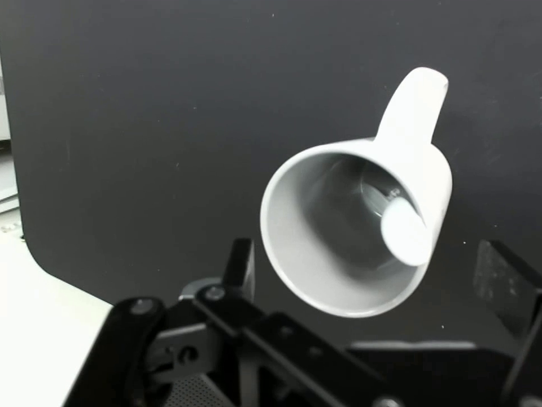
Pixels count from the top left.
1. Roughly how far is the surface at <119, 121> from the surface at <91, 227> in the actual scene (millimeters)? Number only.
145
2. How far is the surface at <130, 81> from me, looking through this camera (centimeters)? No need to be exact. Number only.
42
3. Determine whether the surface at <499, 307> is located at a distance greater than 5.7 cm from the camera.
yep
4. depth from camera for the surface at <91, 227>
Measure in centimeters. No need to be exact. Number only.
51
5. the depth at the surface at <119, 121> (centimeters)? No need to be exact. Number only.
44
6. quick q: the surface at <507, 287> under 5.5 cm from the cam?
nope
